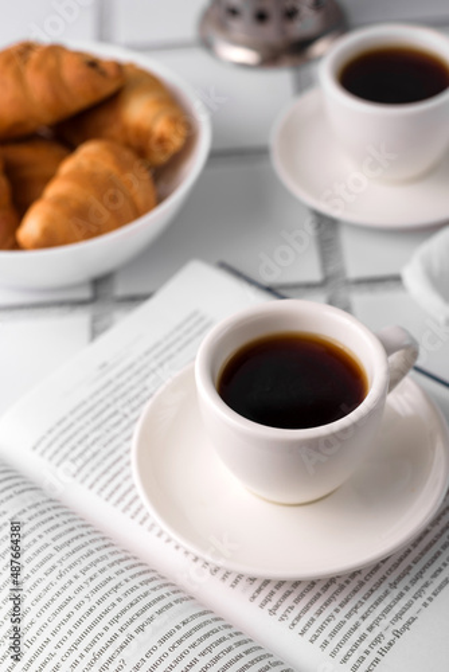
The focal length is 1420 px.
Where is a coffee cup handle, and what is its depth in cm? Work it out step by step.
Position in the image: (398, 352)
Opposite edges: (395, 327), (399, 382)
Size in pixels = sqrt((399 - 395)^2 + (382 - 327)^2) = 55 px
Physical size ≈ 2.1 cm
Depth = focal length * physical size / size in pixels = 1420 * 2.1 / 55 = 54.2 cm
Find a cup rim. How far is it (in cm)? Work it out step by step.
Position in the image: (282, 432)
Opposite edges: (195, 367), (389, 378)
Size in pixels = sqrt((389 - 195)^2 + (378 - 367)^2) = 194 px
Physical size ≈ 7.1 cm
Depth = focal length * physical size / size in pixels = 1420 * 7.1 / 194 = 52.0 cm
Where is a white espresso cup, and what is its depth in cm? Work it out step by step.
Position in the image: (311, 445)
Opposite edges: (230, 469), (389, 327)
Size in pixels = sqrt((389 - 230)^2 + (469 - 327)^2) = 213 px
Physical size ≈ 7.9 cm
Depth = focal length * physical size / size in pixels = 1420 * 7.9 / 213 = 52.7 cm
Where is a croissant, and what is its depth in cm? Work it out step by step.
Position in the image: (89, 196)
Opposite edges: (18, 239), (141, 164)
Size in pixels = sqrt((141 - 18)^2 + (239 - 164)^2) = 144 px
Physical size ≈ 6.7 cm
Depth = focal length * physical size / size in pixels = 1420 * 6.7 / 144 = 66.1 cm
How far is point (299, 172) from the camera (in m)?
0.712
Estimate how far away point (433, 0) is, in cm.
85.3
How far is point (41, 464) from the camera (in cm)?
59.1
